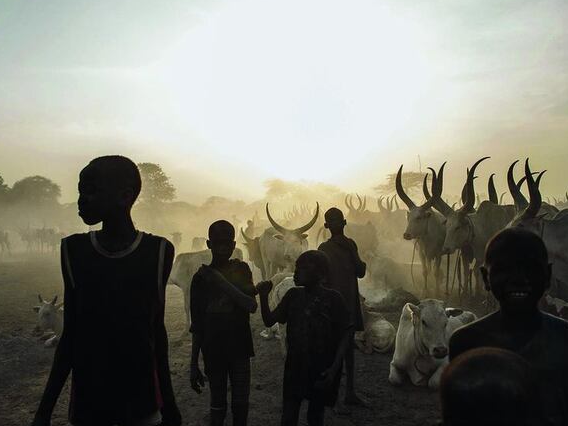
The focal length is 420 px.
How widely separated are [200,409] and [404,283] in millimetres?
10324

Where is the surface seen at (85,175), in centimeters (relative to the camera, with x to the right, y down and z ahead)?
(-103, -19, 214)

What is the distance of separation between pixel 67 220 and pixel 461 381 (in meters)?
73.6

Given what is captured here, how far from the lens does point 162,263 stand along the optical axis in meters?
2.27

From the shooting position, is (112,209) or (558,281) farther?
(558,281)

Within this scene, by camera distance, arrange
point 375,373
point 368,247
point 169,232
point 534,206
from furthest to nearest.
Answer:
point 169,232, point 368,247, point 534,206, point 375,373

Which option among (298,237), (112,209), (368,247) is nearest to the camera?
(112,209)

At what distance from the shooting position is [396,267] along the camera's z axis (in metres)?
14.8

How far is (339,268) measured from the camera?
5.55 meters

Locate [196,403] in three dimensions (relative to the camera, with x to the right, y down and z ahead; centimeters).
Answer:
(-125, 271, 591)

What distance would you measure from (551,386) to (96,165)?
239 centimetres

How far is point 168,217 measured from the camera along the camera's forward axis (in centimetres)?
5514

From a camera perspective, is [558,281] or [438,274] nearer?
[558,281]

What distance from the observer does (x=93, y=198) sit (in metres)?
2.13

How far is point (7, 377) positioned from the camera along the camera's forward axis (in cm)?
704

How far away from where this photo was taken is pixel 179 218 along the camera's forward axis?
58830mm

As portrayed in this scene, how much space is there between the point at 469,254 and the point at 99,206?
1177 cm

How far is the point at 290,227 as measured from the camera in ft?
80.5

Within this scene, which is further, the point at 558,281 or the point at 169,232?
the point at 169,232

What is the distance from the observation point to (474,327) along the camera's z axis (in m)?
2.06

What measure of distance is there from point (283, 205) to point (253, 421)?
190 ft

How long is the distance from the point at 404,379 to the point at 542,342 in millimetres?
4894

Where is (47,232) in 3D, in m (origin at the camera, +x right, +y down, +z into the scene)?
(-24.75, 2.06, 42.86)
